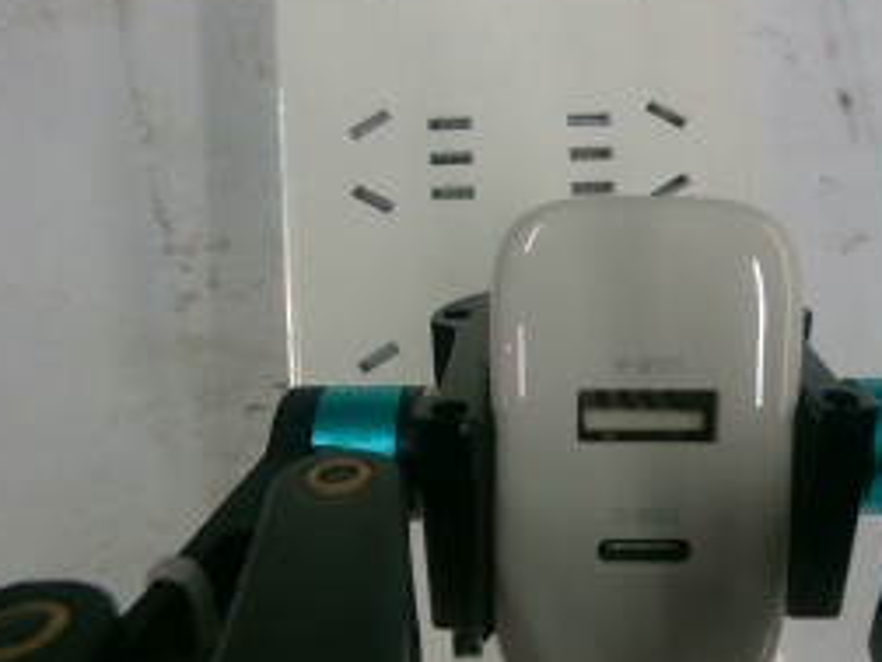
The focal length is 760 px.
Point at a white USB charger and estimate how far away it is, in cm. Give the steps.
Position in the image: (638, 450)
Edge pixels: (498, 450), (792, 450)
Size in the image = 792 − 498 = 294 px
Physical size ≈ 3.3 cm
Distance = focal length × physical size / size in the image = 760 × 3.3 / 294 = 8.5 cm
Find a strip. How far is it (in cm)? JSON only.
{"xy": [512, 82], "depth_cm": 13.7}
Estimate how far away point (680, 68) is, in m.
0.14
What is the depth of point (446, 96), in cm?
13.6
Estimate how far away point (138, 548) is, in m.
0.16
